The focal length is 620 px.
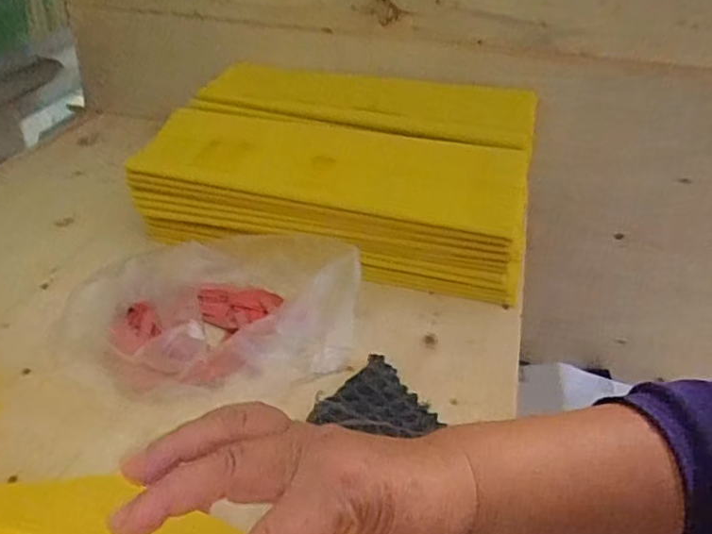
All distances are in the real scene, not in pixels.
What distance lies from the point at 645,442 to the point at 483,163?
0.35m

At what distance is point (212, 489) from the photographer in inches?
9.39

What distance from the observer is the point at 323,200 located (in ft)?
1.83

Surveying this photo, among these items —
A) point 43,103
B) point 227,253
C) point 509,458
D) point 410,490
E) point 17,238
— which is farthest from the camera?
point 43,103

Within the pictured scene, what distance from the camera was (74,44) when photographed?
864 mm

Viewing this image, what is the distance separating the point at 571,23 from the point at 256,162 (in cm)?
41.2

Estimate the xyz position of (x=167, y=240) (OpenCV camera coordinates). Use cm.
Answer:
(-18.6, -2.7, 60.3)

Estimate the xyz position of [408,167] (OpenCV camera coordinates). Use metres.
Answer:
(0.050, -0.097, 0.605)

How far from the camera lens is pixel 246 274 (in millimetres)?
556

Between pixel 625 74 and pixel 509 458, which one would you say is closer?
pixel 509 458

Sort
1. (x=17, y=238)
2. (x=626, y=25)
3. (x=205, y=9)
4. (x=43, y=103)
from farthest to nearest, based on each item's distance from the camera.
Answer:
(x=43, y=103)
(x=205, y=9)
(x=626, y=25)
(x=17, y=238)

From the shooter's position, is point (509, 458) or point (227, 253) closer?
point (509, 458)

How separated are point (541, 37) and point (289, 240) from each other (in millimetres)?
411

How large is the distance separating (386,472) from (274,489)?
0.05 meters

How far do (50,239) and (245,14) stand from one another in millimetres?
374

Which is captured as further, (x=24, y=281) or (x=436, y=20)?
(x=436, y=20)

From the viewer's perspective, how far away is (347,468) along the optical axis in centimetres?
24.4

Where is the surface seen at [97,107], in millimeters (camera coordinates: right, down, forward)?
(-397, -246, 927)

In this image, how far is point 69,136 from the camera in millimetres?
815

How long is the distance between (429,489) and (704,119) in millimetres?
660

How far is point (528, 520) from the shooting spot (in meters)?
0.29

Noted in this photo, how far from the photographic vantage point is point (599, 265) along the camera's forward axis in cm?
85.8

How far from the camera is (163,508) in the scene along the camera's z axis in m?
0.23
